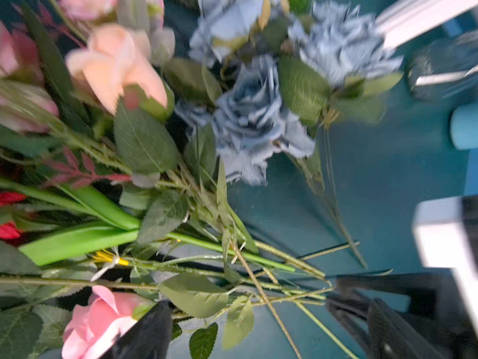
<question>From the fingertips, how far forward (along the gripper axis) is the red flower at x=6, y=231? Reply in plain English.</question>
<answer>The along-axis distance from the fingertips to the red flower at x=6, y=231 works out to 4.7 cm.</answer>
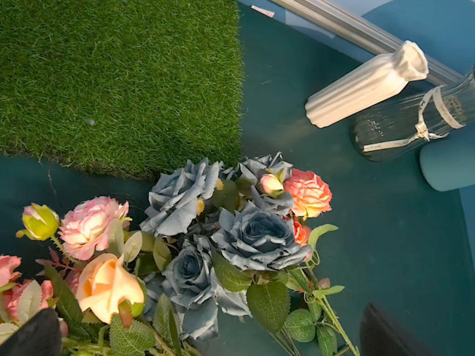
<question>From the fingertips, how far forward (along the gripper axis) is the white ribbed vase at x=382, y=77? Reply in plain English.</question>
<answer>The along-axis distance from the fingertips to the white ribbed vase at x=382, y=77 works out to 34.2 cm.</answer>
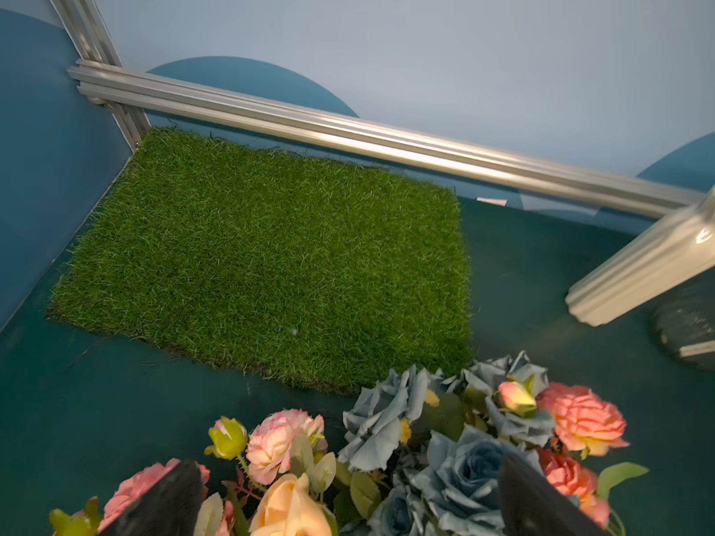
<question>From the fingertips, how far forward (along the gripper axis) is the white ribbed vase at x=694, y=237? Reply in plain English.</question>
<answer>The along-axis distance from the fingertips to the white ribbed vase at x=694, y=237 works out to 19.8 cm.</answer>
